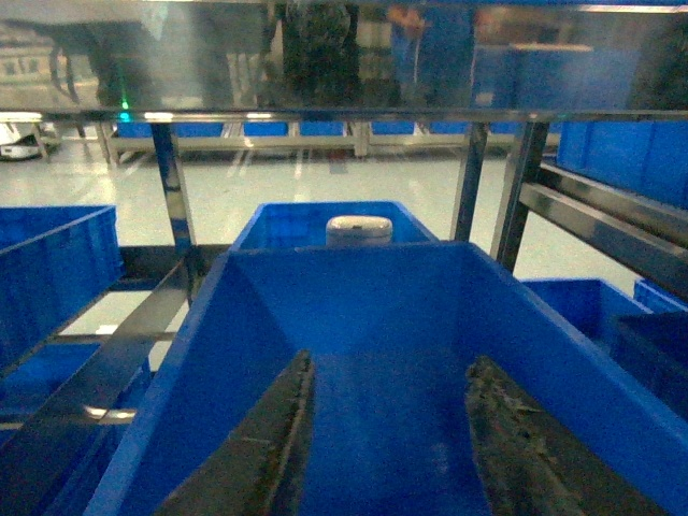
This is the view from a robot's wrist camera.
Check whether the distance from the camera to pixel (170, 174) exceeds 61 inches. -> Nope
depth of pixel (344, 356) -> 0.636 meters
